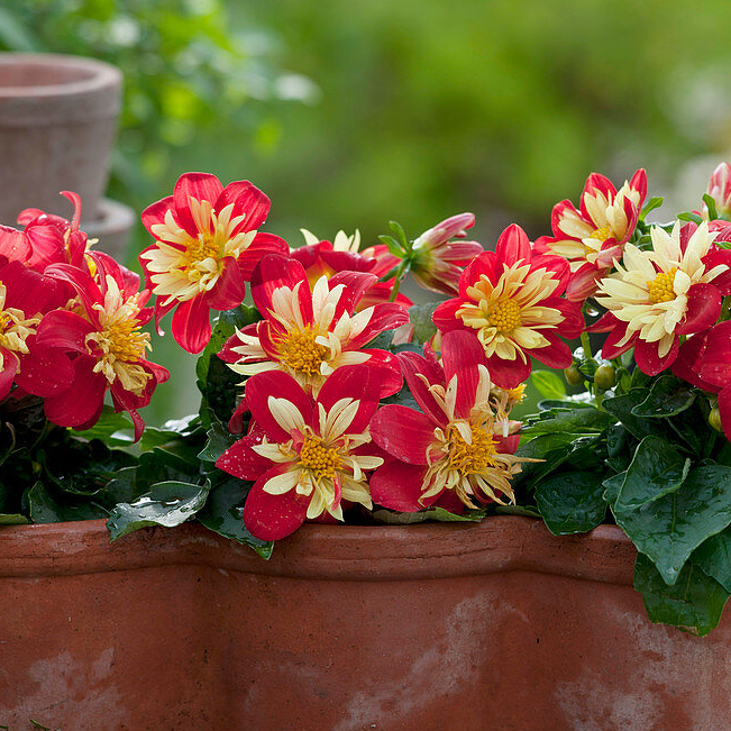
<question>From where this photo was taken, how far away is the unopened dahlia bud near x=444, y=254?
A) 91.3 cm
B) 139.8 cm</question>
<answer>A</answer>
<question>What's the camera depth reading for the clay pot rim near x=323, y=553?
A) 87.6 cm
B) 21.8 cm
C) 43.7 cm
D) 10.9 cm</question>
<answer>A</answer>
<question>I want to know how far the unopened dahlia bud near x=444, y=254 is from point x=226, y=630.
A) 19.8 cm
B) 10.0 cm
C) 39.3 cm
D) 77.9 cm</question>
<answer>A</answer>
<question>Estimate, in the real 3D scene, the distance from the clay pot rim near x=323, y=553 to point x=455, y=465.
A) 6.9 cm
B) 3.4 cm</question>
<answer>A</answer>
<question>Camera distance of point x=226, y=630?
A) 178.1 cm
B) 91.0 cm</question>
<answer>B</answer>
<question>What is the distance between the camera and point x=678, y=316?
A) 121.3 cm
B) 257.5 cm
C) 83.3 cm
D) 176.7 cm</question>
<answer>C</answer>
